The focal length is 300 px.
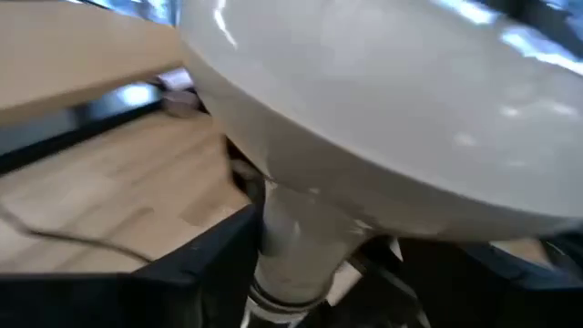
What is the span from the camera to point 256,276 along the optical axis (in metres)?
0.107

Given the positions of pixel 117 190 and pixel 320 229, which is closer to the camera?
pixel 320 229

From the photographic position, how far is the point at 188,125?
619 mm

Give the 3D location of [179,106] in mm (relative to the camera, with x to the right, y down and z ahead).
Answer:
(-242, -129, 625)

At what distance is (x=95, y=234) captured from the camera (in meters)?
0.348

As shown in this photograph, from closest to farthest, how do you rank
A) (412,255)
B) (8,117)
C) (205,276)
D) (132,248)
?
(205,276) < (412,255) < (132,248) < (8,117)

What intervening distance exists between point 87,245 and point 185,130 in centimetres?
31.2

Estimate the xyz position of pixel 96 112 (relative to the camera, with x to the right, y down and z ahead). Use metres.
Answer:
(-0.377, -0.104, 0.557)

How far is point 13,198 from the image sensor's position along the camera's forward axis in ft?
1.217

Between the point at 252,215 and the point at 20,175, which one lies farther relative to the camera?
the point at 20,175

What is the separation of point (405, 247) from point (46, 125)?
0.603 meters

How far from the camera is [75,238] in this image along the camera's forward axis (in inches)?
13.30

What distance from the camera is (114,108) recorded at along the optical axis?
1.922ft

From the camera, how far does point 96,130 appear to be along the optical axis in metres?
0.529

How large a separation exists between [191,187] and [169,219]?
0.074m

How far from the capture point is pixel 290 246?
0.090m

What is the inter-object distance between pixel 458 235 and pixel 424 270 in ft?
0.084

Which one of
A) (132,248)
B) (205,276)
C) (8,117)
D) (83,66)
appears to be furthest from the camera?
(83,66)

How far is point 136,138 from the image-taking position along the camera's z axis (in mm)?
540

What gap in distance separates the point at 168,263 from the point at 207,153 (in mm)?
496

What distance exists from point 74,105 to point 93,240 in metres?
0.311

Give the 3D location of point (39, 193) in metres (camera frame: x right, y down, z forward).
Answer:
(-0.336, 0.035, 0.385)

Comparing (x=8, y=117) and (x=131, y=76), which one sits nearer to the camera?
(x=8, y=117)
